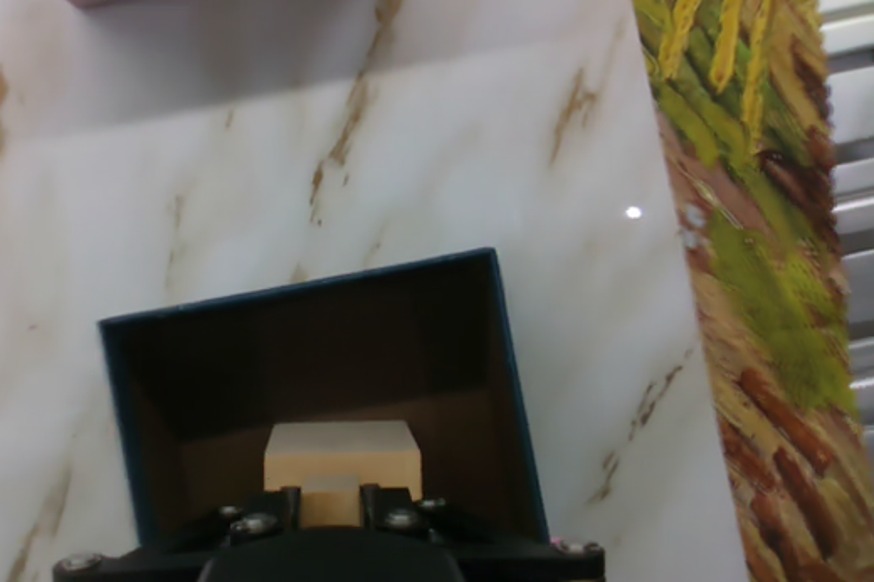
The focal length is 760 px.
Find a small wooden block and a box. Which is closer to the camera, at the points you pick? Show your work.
Small wooden block: pixel (368, 449), depth ≈ 27.6 cm
Box: pixel (373, 345), depth ≈ 33.9 cm
Comparison: 27.6 < 33.9
Closer to the camera: small wooden block
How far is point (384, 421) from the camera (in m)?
0.341
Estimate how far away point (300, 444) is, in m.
0.294
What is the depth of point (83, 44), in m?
0.336
